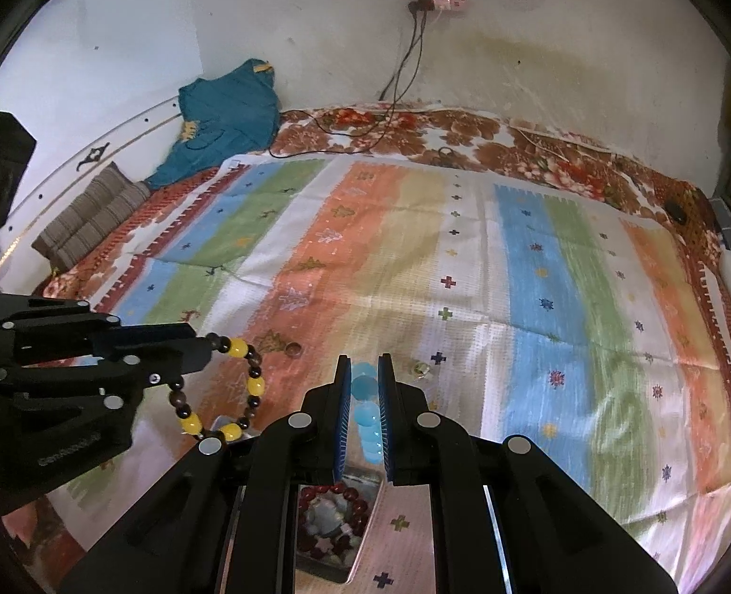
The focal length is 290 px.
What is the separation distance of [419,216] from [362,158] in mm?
276

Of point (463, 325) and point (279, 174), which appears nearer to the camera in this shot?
point (463, 325)

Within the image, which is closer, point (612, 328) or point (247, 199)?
point (612, 328)

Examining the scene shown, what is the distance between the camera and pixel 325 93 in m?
0.84

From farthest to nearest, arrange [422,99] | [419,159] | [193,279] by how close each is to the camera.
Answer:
[422,99], [419,159], [193,279]

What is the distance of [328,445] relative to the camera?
0.07 metres

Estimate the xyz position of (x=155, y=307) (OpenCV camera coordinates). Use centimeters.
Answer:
(-32.7, 1.7, 36.9)

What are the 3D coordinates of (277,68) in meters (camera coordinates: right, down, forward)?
(-0.328, -0.846, 0.800)

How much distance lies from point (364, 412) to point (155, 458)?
276 millimetres

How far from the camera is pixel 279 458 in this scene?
6.3cm

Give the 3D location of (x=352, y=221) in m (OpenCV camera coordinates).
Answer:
(-0.021, -0.126, 0.474)

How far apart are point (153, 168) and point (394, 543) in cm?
119.0

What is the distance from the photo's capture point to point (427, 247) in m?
0.42

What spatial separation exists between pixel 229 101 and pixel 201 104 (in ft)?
0.42

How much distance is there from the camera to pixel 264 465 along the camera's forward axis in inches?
2.38

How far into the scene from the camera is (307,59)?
74.9 centimetres

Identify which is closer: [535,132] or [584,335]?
[584,335]

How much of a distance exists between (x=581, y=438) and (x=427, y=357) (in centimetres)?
20.2

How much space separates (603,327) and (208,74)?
1.50 m

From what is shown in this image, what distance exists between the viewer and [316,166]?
0.62 metres

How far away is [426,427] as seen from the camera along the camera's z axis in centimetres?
7.6

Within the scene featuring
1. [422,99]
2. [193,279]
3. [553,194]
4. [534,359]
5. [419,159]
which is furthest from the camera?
[422,99]

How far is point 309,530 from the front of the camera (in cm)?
18.5
